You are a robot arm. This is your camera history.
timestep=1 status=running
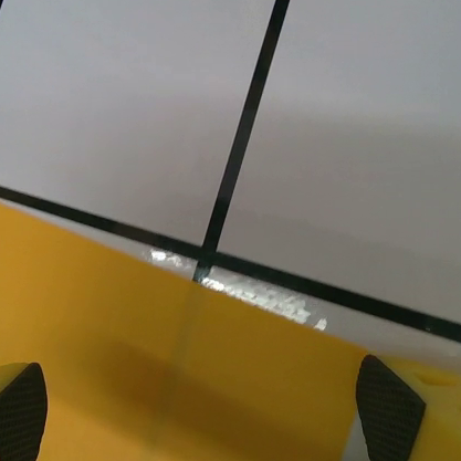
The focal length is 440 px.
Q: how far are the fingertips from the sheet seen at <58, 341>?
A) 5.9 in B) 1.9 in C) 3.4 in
B) 1.9 in
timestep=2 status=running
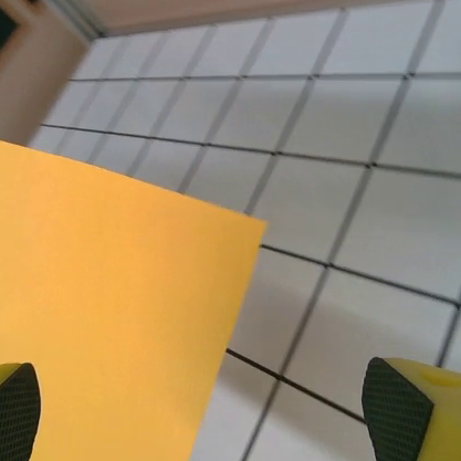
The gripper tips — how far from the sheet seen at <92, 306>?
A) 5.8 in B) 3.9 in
B) 3.9 in
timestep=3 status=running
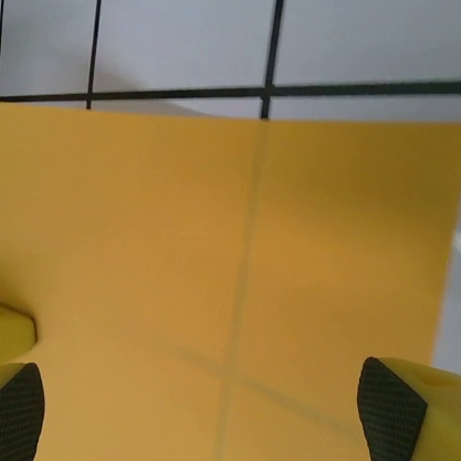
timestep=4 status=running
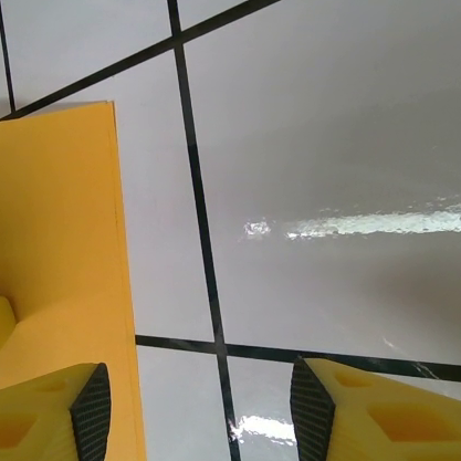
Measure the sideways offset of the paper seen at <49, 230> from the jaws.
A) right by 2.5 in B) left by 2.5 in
B) left by 2.5 in
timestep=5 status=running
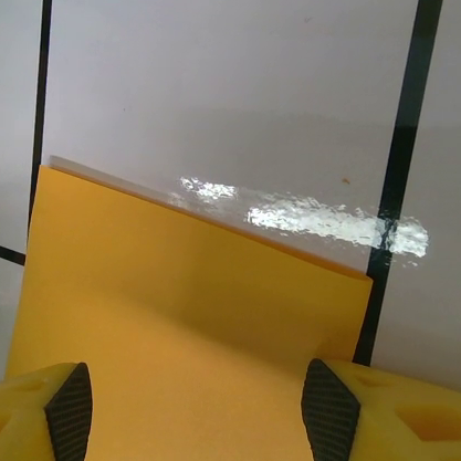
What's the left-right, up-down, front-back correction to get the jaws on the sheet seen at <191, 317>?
Left by 0.1 in, up by 0.1 in, forward by 0.7 in
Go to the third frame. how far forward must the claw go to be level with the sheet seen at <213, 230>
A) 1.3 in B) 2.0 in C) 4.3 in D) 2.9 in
D) 2.9 in
